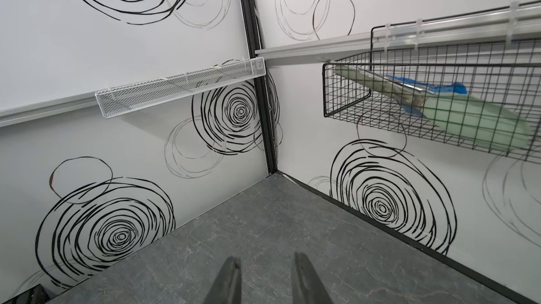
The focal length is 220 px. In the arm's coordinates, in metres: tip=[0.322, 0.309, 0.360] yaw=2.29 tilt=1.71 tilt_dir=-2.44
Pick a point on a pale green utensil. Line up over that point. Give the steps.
Pale green utensil: pixel (468, 117)
Spot straight below the gripper: below the image
Gap right in the image ≈ 0.225 m
Gap up in the image ≈ 0.162 m
Image right, in the arm's axes = (cos(yaw), sin(yaw)) = (cos(2.29), sin(2.29)) = (-0.659, 0.752)
Image up, in the arm's axes = (-sin(yaw), cos(yaw)) = (-0.752, -0.659)
Move = gap right · image right + gap up · image up = 0.225 · (-0.659, 0.752) + 0.162 · (-0.752, -0.659) = (-0.270, 0.062) m
Goal = tip + move = (0.322, 0.309) + (-0.270, 0.062) = (0.052, 0.371) m
Distance to move = √((-0.270)² + 0.062²) = 0.277 m
Lined up before the move (within 0.02 m)? 0.277 ≥ 0.02, so no
